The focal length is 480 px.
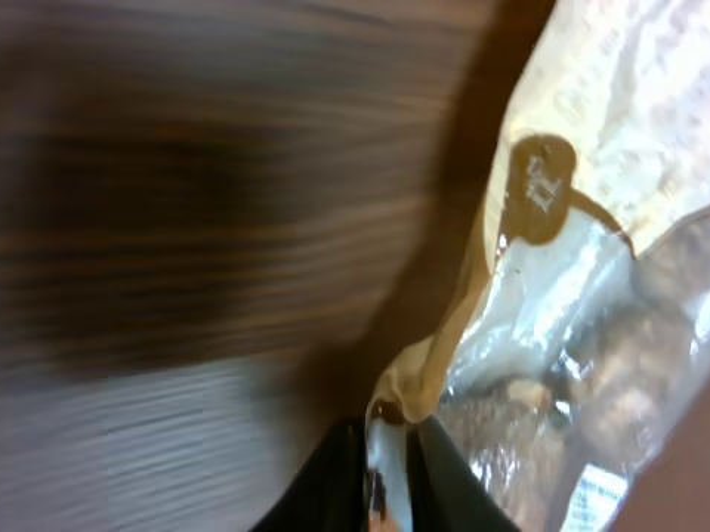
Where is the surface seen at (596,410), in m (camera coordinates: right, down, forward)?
(0.082, 0.049, 0.157)

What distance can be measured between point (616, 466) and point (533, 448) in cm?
5.2

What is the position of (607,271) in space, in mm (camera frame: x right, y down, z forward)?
(76, 2, 139)

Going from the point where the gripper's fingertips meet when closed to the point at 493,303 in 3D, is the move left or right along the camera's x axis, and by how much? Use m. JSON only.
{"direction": "right", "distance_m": 0.030}

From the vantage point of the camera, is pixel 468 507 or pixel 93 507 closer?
pixel 468 507

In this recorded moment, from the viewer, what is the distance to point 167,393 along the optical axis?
0.105 metres

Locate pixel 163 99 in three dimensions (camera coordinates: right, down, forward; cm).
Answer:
(-3.4, -3.0, 8.8)

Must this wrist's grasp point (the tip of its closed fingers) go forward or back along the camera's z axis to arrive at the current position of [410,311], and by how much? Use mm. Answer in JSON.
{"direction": "forward", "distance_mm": 28}

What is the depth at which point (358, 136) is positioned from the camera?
0.103 m

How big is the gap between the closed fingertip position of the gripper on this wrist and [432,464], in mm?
26

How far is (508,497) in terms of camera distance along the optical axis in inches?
5.84

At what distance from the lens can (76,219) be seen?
3.49 inches

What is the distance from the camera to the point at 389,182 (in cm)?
10.9

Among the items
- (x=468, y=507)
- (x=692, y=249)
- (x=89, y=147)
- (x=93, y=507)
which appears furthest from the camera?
(x=692, y=249)

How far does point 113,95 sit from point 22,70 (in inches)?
0.50

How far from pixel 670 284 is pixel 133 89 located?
164mm

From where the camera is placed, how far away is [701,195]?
0.478 ft

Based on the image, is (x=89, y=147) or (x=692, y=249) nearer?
(x=89, y=147)

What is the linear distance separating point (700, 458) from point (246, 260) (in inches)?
9.08

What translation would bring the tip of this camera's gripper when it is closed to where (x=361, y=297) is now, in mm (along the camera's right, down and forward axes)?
(-5, -27, 21)

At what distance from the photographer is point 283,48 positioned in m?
0.092

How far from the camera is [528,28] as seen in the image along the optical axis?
0.364 ft

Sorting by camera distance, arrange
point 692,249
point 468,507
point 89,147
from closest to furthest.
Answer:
point 468,507 → point 89,147 → point 692,249

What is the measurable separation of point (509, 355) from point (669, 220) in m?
0.069

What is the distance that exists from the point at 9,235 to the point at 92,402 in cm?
3.6

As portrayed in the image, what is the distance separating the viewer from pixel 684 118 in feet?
0.435
